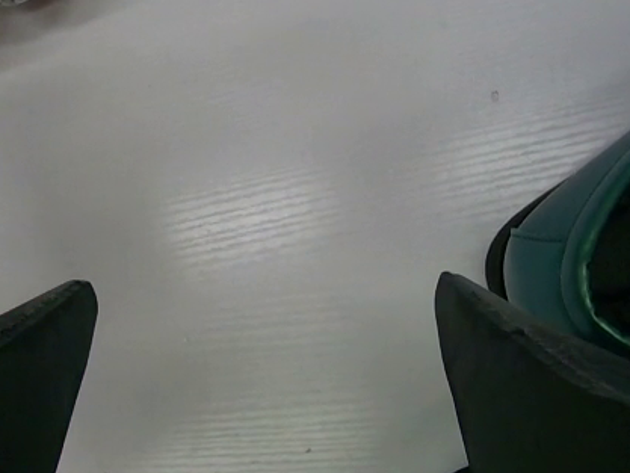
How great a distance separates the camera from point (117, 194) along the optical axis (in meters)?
0.335

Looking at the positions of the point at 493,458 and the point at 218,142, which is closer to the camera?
the point at 493,458

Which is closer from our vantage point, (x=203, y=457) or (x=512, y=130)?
(x=512, y=130)

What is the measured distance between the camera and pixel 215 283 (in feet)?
1.057

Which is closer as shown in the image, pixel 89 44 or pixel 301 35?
pixel 301 35

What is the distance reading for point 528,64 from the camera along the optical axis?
293 mm

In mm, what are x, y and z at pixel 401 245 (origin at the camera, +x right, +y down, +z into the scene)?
(43, 4, 303)

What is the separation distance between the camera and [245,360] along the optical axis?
1.042 feet

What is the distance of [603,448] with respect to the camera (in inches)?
2.91

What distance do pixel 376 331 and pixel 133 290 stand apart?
136 mm

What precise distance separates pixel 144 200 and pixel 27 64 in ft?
0.381

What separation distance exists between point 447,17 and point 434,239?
4.42 inches

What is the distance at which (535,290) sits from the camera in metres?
0.218

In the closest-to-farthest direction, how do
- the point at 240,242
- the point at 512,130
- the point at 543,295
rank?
the point at 543,295, the point at 512,130, the point at 240,242

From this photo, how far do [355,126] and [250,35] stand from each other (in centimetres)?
7.8

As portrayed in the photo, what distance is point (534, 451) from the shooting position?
0.095 m

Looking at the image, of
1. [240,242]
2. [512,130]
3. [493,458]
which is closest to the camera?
[493,458]

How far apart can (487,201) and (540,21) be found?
0.091m

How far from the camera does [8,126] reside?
0.350 metres

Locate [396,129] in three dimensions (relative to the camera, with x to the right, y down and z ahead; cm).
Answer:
(4.1, -5.5, 30.5)

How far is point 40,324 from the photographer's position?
115 mm

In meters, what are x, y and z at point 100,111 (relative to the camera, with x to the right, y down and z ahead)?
(-0.125, -0.073, 0.338)

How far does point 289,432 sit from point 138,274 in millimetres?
119
